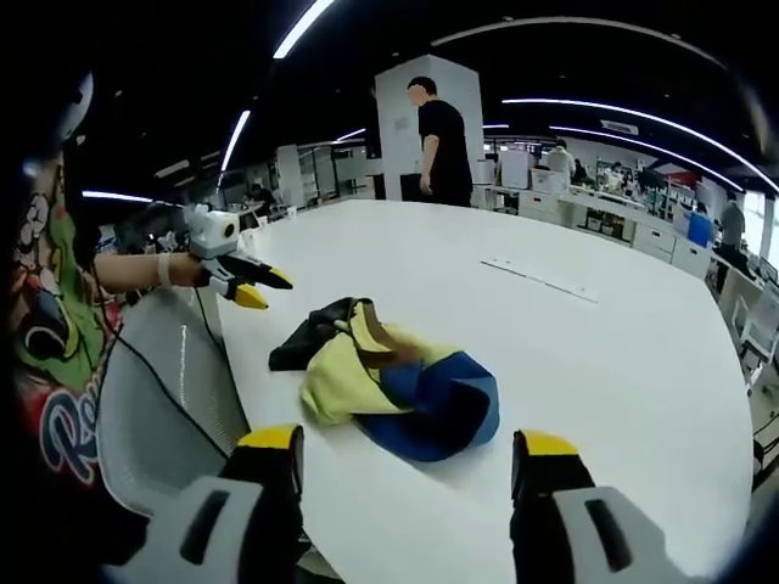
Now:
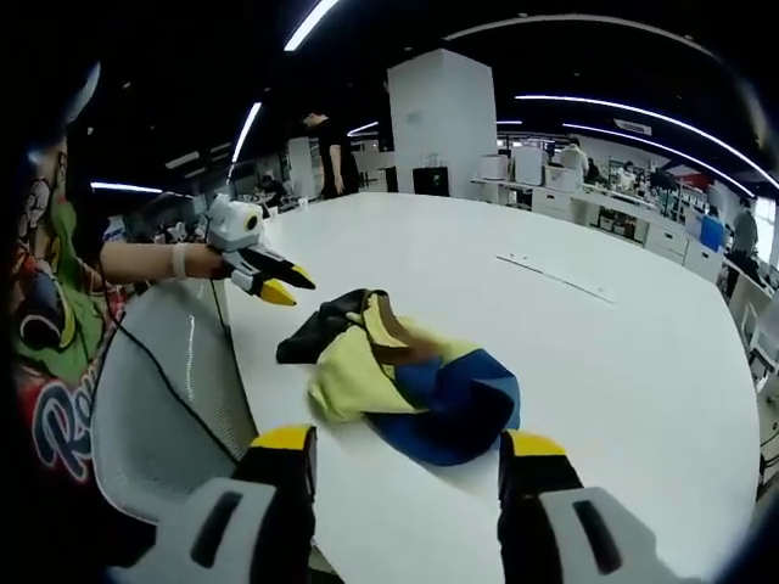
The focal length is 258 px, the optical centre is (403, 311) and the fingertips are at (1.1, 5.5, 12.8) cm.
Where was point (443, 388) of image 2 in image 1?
[425, 389]
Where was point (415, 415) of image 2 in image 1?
[400, 415]
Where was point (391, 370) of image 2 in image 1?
[376, 373]
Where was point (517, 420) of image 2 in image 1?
[497, 417]
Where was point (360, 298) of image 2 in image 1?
[347, 306]
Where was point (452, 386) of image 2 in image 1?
[433, 387]
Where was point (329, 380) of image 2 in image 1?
[318, 384]
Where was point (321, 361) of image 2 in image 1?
[311, 367]
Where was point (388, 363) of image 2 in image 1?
[374, 367]
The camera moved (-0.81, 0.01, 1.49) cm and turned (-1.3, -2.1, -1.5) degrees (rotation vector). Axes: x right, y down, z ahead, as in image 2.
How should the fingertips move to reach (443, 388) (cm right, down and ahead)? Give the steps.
In image 1: (425, 389)
Lens distortion: small
Corrected for the turn = (425, 389) rotated by (1.3, 2.1, 1.5) degrees = (432, 384)
Shift in x = 432 − 443 = -11 px
Pixels from centre = 432 − 403 = 29 px
Depth = (focal length × move right − pixels from centre × move ahead) ÷ shift = (258 × (-0.81) − 29 × 1.49) ÷ (-11) = (-208.98 − 43.21) ÷ (-11) = -252.19 ÷ (-11) = 22.9 cm
Right of the camera ≈ 3.7 cm
Down from the camera ≈ 7.1 cm
From the fingertips = (right, down, depth) − fingertips = (3.7, 7.1, 22.9) − (1.1, 5.5, 12.8) = (2.6, 1.6, 10.1) cm
Between the fingers? no
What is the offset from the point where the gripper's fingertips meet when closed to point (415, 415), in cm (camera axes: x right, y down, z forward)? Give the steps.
In image 1: (400, 415)
Lens distortion: small
Corrected for the turn = (400, 415) rotated by (1.3, 2.1, 1.5) degrees = (407, 408)
Shift in x = 407 − 415 = -8 px, too small to triangulate
Estimated depth ≈ 22.8 cm
Right of the camera ≈ 1.2 cm
Down from the camera ≈ 9.8 cm
From the fingertips = (right, down, depth) − fingertips = (1.2, 9.8, 22.8) − (1.1, 5.5, 12.8) = (0.1, 4.3, 10.0) cm
Between the fingers? no
